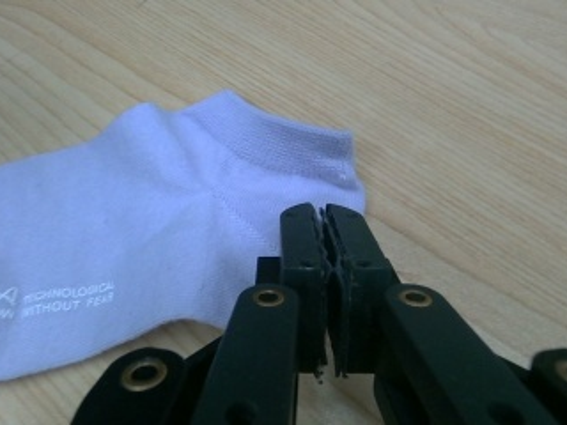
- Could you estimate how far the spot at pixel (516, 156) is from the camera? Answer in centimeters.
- ~12.3 cm
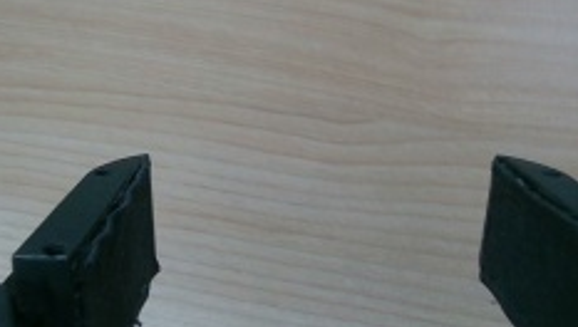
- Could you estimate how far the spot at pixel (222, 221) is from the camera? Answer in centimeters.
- ~17.1 cm
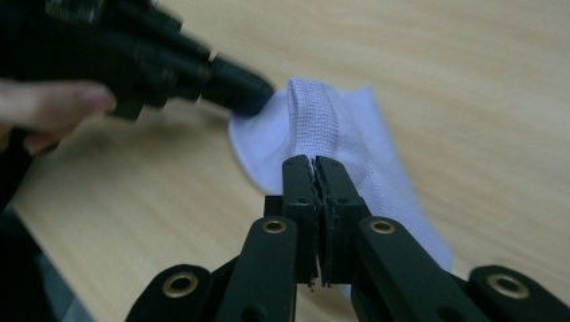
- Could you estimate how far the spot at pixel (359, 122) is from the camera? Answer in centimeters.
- ~16.8 cm
